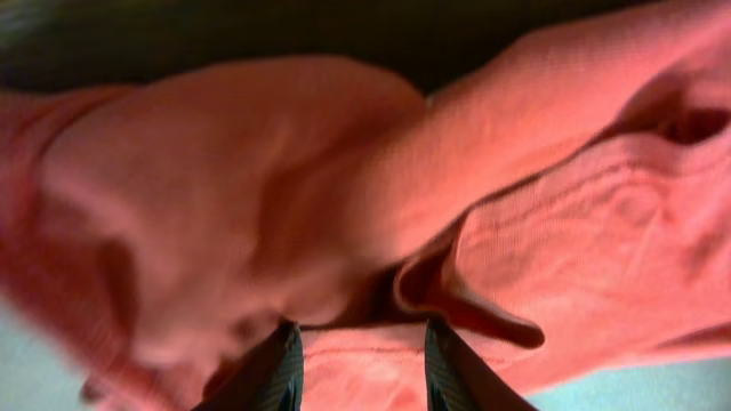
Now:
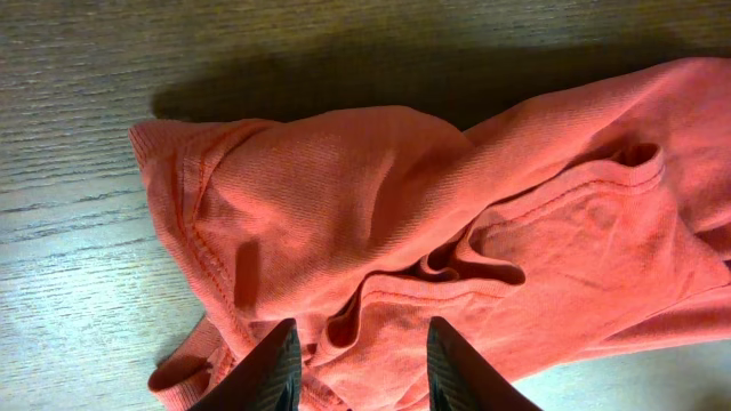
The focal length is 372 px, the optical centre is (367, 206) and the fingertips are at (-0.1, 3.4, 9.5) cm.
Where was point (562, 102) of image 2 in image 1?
[579, 34]
